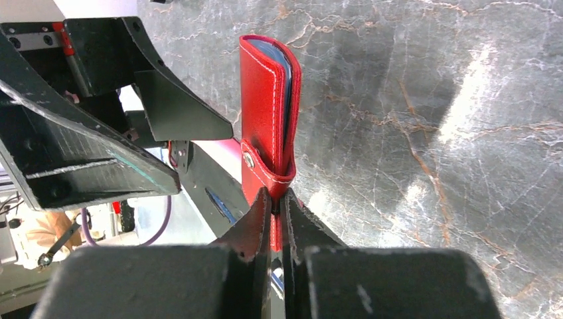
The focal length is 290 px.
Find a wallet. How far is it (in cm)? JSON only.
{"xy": [270, 68], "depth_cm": 11.3}
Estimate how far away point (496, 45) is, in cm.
12.4
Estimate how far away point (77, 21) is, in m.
0.188
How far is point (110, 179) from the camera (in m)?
0.161
